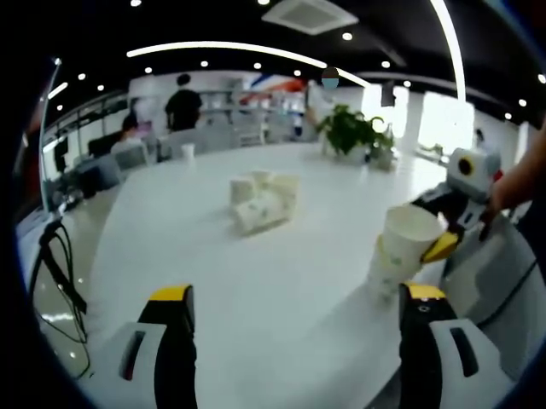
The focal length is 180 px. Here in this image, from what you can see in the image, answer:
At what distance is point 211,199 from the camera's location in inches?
18.06

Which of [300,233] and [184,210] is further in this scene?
[184,210]

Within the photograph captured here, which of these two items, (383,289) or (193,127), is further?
(193,127)

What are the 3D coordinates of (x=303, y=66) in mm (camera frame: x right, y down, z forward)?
(384, -4821, 4750)

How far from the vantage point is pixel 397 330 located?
0.553 ft

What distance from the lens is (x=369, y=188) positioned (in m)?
0.595

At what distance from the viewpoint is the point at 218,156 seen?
3.025ft

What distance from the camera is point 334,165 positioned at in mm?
826

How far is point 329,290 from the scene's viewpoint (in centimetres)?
23.7

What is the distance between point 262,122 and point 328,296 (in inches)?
124.44

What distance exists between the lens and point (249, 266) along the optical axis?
270 mm

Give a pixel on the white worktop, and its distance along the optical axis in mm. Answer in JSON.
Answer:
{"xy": [213, 256], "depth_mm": 281}

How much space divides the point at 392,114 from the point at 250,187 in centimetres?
545.4

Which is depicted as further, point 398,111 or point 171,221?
point 398,111

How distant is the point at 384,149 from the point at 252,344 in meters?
0.949

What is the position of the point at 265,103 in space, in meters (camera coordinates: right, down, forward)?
(-0.798, -3.240, 4.849)

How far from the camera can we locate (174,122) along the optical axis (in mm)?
1804

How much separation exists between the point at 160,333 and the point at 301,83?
6806mm
